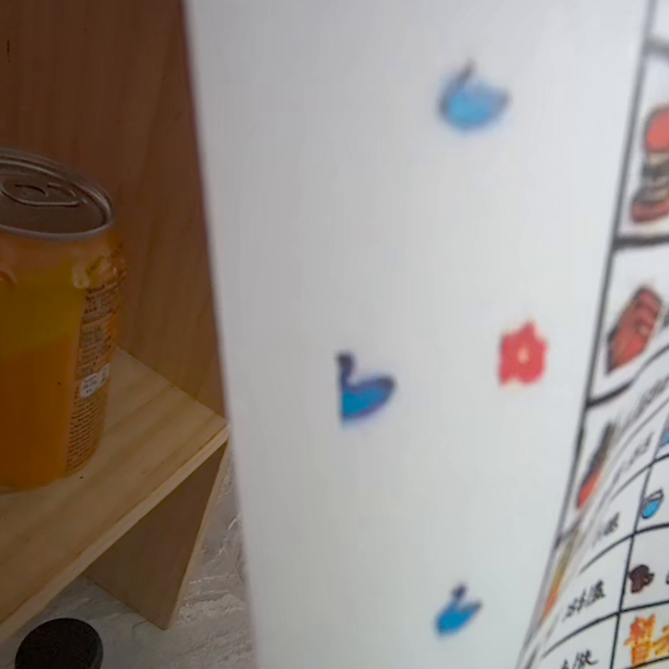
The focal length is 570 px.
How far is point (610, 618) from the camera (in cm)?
15.1
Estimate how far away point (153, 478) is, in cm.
27.7
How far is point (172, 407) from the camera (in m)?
0.313
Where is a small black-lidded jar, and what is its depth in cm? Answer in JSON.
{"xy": [59, 651], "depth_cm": 30.9}
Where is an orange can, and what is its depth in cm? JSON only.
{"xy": [13, 254], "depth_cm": 17.8}
